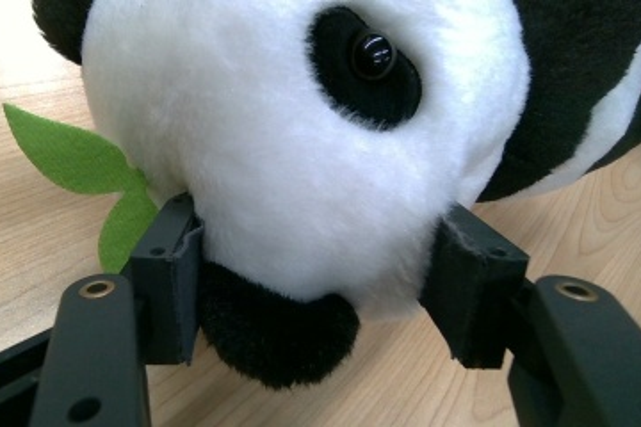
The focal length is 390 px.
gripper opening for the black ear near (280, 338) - 2 centimetres
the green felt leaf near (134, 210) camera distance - 11 centimetres
